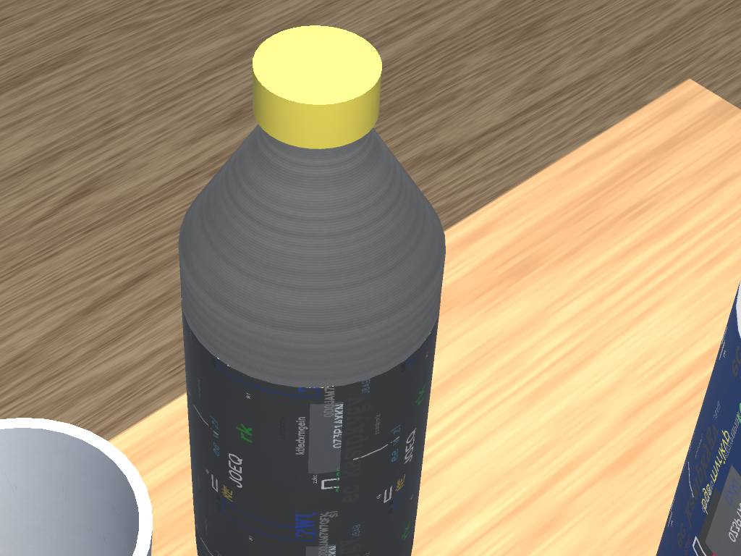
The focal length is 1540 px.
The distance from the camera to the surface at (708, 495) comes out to 0.369 m.
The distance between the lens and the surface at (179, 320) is 1.547 m.
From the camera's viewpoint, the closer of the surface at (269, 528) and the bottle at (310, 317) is the bottle at (310, 317).
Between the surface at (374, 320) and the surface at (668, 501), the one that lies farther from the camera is the surface at (668, 501).
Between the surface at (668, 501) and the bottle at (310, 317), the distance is 0.185 m.
